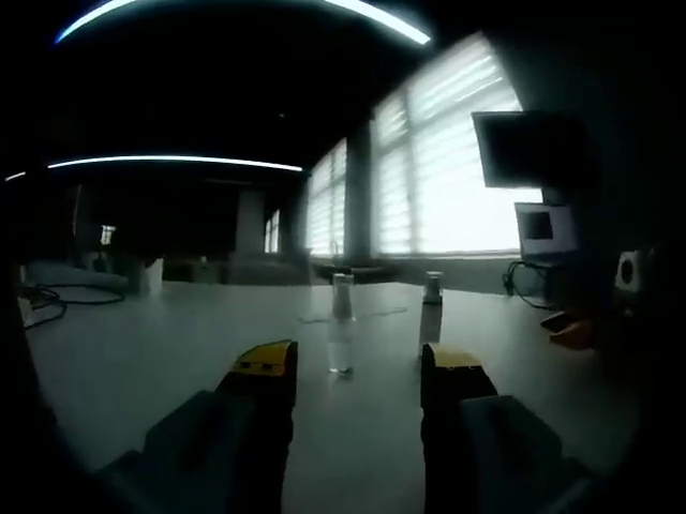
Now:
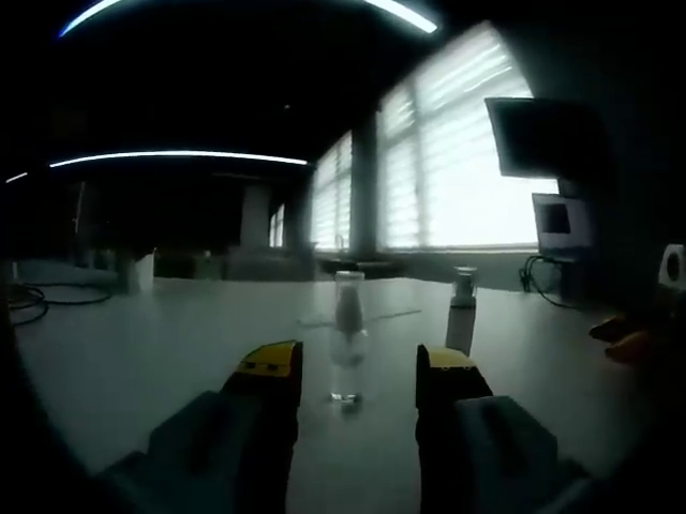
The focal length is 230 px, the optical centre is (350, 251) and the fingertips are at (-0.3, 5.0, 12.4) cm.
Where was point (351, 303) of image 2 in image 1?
[344, 299]
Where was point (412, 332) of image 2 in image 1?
[399, 328]
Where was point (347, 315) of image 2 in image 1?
[342, 309]
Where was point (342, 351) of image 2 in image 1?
[339, 342]
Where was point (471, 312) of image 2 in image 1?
[438, 308]
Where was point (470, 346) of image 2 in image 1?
[441, 336]
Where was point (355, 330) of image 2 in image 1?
[351, 319]
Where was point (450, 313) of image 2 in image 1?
[423, 309]
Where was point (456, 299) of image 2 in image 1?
[426, 297]
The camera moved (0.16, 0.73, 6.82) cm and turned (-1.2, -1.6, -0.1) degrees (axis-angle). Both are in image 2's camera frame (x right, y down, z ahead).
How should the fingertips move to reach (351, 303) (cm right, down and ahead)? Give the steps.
In image 1: (344, 299)
Lens distortion: small
Corrected for the turn = (344, 299) rotated by (1.2, 1.6, 0.1) degrees = (350, 294)
Shift in y = 294 - 303 = -9 px, too small to triangulate
Estimated depth ≈ 17.7 cm
Right of the camera = (x - centre x) · depth / focal length = (351 - 350) · 17.7 / 230 = 0.1 cm
Down from the camera = (y - centre y) · depth / focal length = (303 - 251) · 17.7 / 230 = 4.0 cm
Offset = (right, down, depth) - fingertips = (0.1, 4.0, 17.7) - (-0.3, 5.0, 12.4) = (0.4, -1.0, 5.3) cm
If I closed now, would that point be between the fingertips? no
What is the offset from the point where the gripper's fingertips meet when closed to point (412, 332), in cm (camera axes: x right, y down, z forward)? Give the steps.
In image 1: (399, 328)
Lens distortion: small
Corrected for the turn = (399, 328) rotated by (1.2, 1.6, 0.1) degrees = (405, 323)
Shift in y = 323 - 332 = -9 px, too small to triangulate
Estimated depth ≈ 35.1 cm
Right of the camera ≈ 10.1 cm
Down from the camera ≈ 13.2 cm
Offset = (right, down, depth) - fingertips = (10.1, 13.2, 35.1) - (-0.3, 5.0, 12.4) = (10.4, 8.2, 22.7) cm
If I closed now, would that point be between the fingertips? no
